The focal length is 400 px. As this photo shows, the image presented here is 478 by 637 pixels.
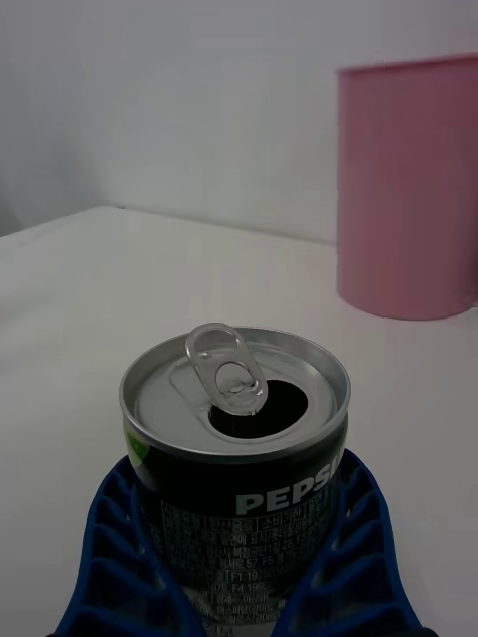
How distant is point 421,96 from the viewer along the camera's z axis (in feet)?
0.961

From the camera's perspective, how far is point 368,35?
43.2 centimetres

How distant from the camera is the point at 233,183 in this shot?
0.641m

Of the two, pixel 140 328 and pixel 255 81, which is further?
pixel 255 81

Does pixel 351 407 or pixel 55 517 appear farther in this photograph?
pixel 351 407

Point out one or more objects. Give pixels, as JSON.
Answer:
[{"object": "can", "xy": [237, 400]}]

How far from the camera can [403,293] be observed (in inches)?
15.03

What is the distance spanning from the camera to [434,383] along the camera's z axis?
317 millimetres

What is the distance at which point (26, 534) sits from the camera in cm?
23.6

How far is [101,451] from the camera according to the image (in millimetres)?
288

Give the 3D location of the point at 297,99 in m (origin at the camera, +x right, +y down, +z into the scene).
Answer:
(0.076, -0.285, 0.512)

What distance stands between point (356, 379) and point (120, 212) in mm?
718

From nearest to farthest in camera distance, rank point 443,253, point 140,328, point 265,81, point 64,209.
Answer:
point 443,253, point 140,328, point 265,81, point 64,209

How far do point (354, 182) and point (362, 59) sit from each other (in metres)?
0.194

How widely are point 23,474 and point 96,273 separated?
36.6 centimetres

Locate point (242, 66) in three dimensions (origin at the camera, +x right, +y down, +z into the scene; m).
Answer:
(0.004, -0.346, 0.537)

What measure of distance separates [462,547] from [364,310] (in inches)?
9.62

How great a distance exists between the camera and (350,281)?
1.359 feet
